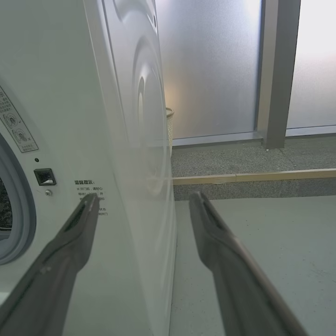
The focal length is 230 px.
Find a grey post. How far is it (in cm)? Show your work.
Position in the image: (274, 69)
Edges: (260, 73), (293, 75)
Size in pixels = sqrt((293 - 260)**2 + (75 - 73)**2) = 33 px
True size ~ 14.2 cm
Depth = focal length * true size / size in pixels = 230 * 14.2 / 33 = 99.0 cm
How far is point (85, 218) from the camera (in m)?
0.091
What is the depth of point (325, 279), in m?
0.606
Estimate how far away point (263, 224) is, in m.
0.827
